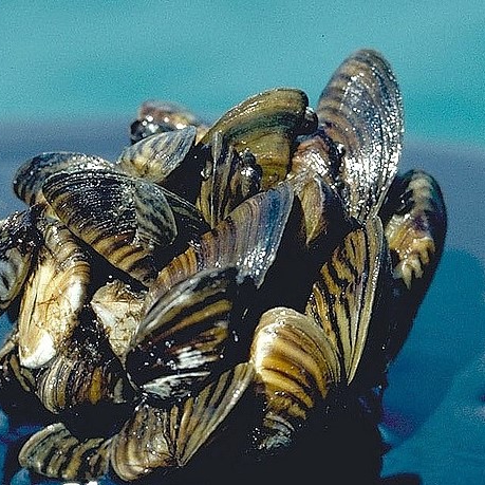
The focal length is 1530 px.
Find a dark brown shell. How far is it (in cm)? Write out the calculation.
Location: (365, 127)
Edge pixels: (360, 51), (367, 216)
Size in pixels = sqrt((367 - 360)^2 + (216 - 51)^2) = 165 px
Physical size ≈ 2.3 cm
Depth = focal length * physical size / size in pixels = 1530 * 2.3 / 165 = 21.3 cm
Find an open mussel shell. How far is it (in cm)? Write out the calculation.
Location: (412, 246)
Edge pixels: (393, 356), (418, 170)
Size in pixels = sqrt((418 - 393)^2 + (356 - 170)^2) = 188 px
Physical size ≈ 2.4 cm
Depth = focal length * physical size / size in pixels = 1530 * 2.4 / 188 = 19.5 cm
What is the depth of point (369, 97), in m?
0.21
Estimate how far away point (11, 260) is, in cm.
19.2
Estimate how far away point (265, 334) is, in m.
0.18
